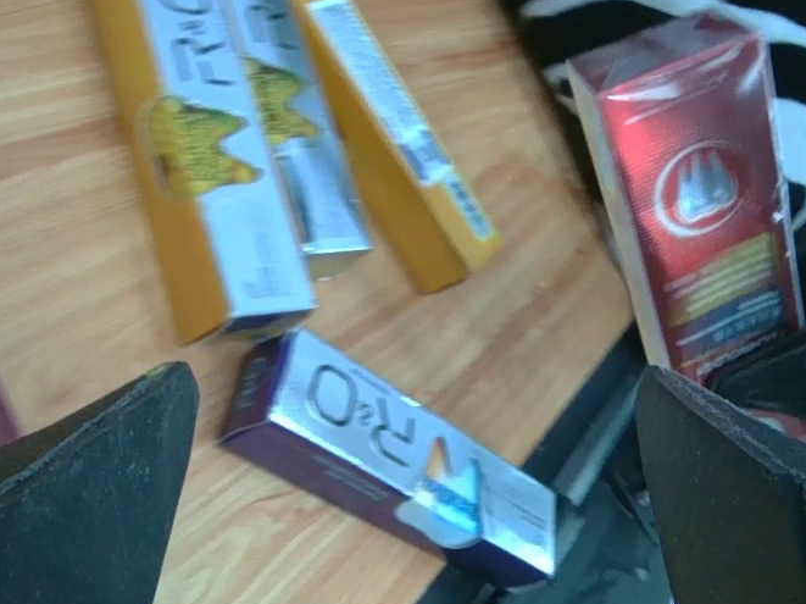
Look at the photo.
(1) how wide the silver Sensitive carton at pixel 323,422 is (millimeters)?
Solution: 59 mm
